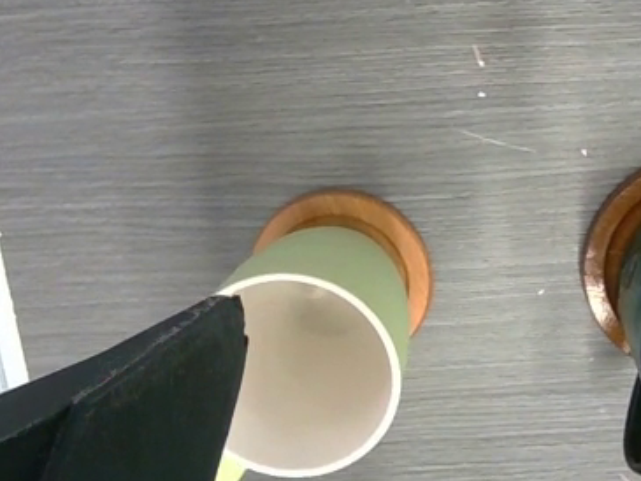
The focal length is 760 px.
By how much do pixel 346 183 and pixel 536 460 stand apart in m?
0.18

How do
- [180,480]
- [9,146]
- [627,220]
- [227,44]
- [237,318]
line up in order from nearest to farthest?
[180,480], [237,318], [627,220], [227,44], [9,146]

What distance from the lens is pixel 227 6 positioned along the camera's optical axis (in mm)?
360

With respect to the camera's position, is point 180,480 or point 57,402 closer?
point 57,402

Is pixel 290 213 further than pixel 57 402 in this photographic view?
Yes

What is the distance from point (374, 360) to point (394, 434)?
0.11 m

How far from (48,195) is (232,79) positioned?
4.39 inches

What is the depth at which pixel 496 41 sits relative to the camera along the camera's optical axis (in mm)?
338

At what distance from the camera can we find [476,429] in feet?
1.30

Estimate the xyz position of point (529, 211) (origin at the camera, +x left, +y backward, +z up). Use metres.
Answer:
(-0.102, -0.358, 0.014)

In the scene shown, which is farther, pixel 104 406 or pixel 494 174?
pixel 494 174

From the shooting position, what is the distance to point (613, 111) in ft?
1.10

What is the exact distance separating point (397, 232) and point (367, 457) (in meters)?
0.13

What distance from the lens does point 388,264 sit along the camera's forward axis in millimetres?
351

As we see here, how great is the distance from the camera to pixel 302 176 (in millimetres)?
376

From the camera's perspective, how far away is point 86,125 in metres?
0.39

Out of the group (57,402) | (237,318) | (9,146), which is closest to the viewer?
(57,402)

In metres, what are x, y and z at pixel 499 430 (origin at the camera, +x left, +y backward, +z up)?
(-0.095, -0.395, -0.101)

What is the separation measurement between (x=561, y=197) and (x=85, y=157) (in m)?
0.23

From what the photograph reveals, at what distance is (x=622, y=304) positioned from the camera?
0.31 meters

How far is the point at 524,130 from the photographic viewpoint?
34.7 cm

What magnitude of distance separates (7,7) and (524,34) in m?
0.24

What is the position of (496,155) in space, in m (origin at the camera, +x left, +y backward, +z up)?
(-0.084, -0.354, 0.041)
